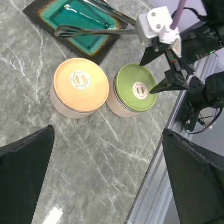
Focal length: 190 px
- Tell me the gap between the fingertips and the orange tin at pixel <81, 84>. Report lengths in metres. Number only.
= 0.251
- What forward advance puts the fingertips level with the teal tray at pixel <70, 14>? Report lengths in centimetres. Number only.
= 41.9
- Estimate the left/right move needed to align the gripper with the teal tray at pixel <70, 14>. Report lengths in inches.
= left 4.6
